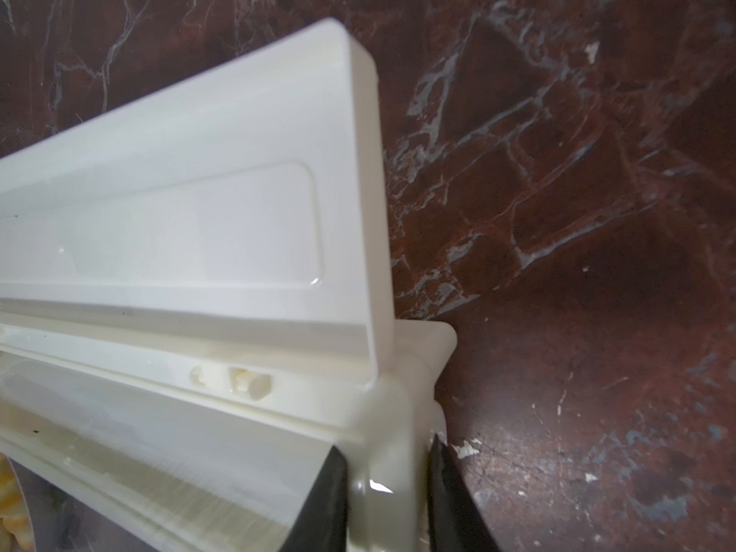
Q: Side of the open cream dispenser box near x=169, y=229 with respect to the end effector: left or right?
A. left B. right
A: A
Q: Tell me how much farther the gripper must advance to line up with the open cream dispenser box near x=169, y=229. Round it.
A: 1 in
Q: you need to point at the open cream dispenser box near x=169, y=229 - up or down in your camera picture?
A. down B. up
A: B
